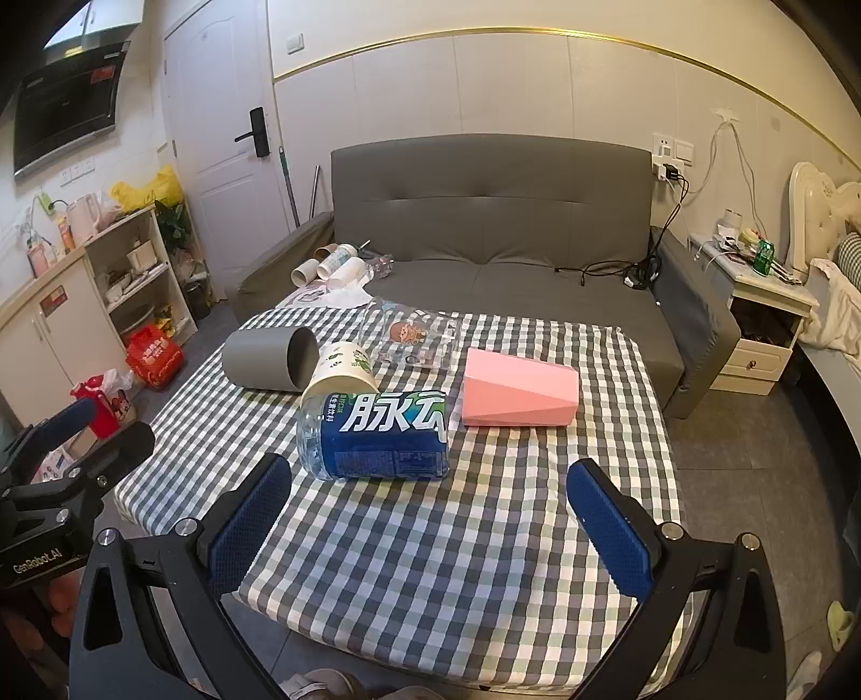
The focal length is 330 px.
Question: Would a ruler show the blue bottle as wider than 14 cm? (Y/N)
Answer: N.

Question: Please tell me whether the blue bottle or the paper cup at pixel (345, 365) is farther from the camera.
Answer: paper cup

Question: Find the distance between the grey cup at pixel (258, 358) and the camera. I need it in centimeters. Digits only.
Answer: 31.7

